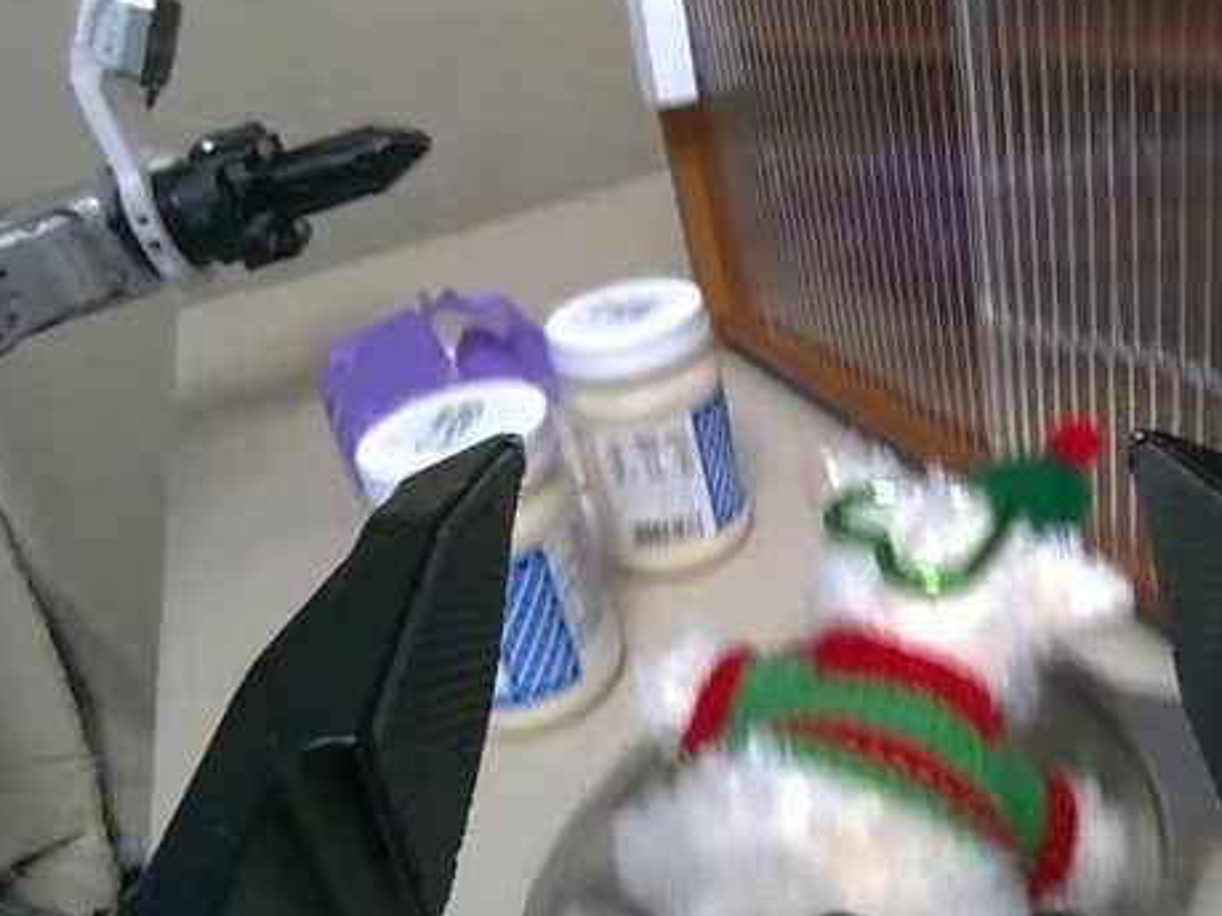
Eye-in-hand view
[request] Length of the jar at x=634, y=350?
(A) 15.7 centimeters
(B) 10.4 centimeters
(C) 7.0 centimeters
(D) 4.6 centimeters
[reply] B
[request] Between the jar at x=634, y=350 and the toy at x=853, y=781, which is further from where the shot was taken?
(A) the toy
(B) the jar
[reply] B
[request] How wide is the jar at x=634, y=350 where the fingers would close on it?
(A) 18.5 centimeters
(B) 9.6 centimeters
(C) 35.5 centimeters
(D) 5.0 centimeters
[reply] D
